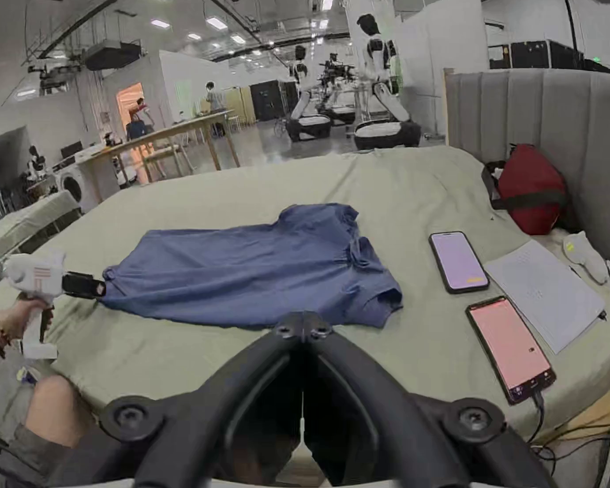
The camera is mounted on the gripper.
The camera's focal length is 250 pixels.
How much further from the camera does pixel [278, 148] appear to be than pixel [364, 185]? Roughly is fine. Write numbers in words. Two hundred ninety-seven centimetres.
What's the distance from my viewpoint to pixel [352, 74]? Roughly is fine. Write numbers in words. One hundred ninety-five centimetres.
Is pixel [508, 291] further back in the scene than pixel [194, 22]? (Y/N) N.
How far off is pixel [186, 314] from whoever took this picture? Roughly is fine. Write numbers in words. Forty centimetres.
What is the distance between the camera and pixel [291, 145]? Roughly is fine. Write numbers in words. Three hundred seventy-seven centimetres.
